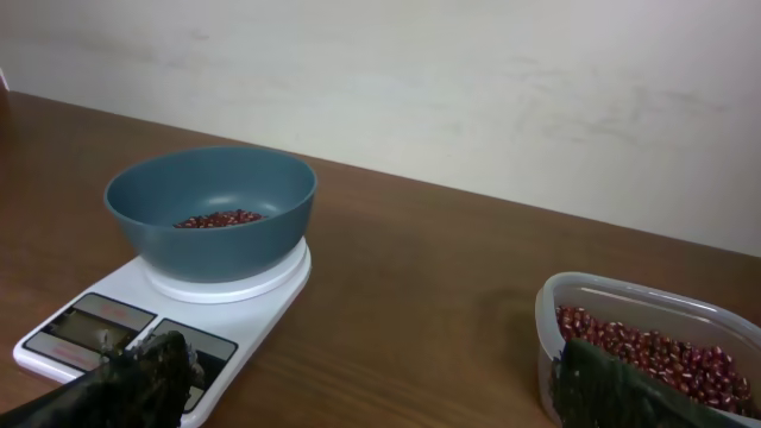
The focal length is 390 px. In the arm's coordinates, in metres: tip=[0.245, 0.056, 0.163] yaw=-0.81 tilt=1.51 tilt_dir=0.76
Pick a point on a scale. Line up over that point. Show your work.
Scale: at (138, 303)
Where the gripper would land: below the picture
Gap right in the picture ≈ -0.180 m
Gap up in the picture ≈ 0.168 m
Picture right, in the arm's axes = (cos(yaw), sin(yaw)) = (cos(-0.81), sin(-0.81)) = (0.689, -0.724)
Picture up, in the arm's axes = (-sin(yaw), cos(yaw)) = (0.724, 0.689)
Move = gap right × picture right + gap up × picture up = -0.180 × (0.689, -0.724) + 0.168 × (0.724, 0.689) = (-0.002, 0.246) m
Goal = tip + move = (0.245, 0.056) + (-0.002, 0.246) = (0.243, 0.302) m
Length of the move = √((-0.002)² + 0.246²) = 0.246 m
Lined up before the move (within 0.02 m)? 0.246 ≥ 0.02, so no
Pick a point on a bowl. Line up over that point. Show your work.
Bowl: at (199, 182)
Where the gripper would land: below the picture
Gap right in the picture ≈ -0.177 m
Gap up in the picture ≈ 0.294 m
Picture right, in the arm's axes = (cos(yaw), sin(yaw)) = (cos(-0.81), sin(-0.81)) = (0.689, -0.724)
Picture up, in the arm's axes = (-sin(yaw), cos(yaw)) = (0.724, 0.689)
Move = gap right × picture right + gap up × picture up = -0.177 × (0.689, -0.724) + 0.294 × (0.724, 0.689) = (0.091, 0.331) m
Goal = tip + move = (0.245, 0.056) + (0.091, 0.331) = (0.336, 0.387) m
Length of the move = √(0.091² + 0.331²) = 0.343 m
Lined up before the move (within 0.02 m)? 0.343 ≥ 0.02, so no
